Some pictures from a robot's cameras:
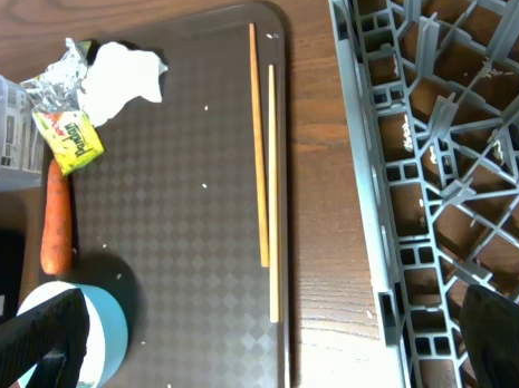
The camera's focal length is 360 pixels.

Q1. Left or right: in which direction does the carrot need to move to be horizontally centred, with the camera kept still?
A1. right

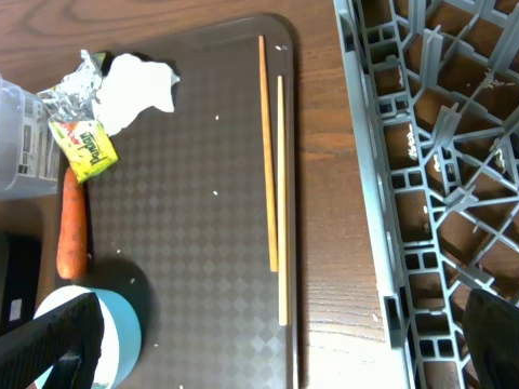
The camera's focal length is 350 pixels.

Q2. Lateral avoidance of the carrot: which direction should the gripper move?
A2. right

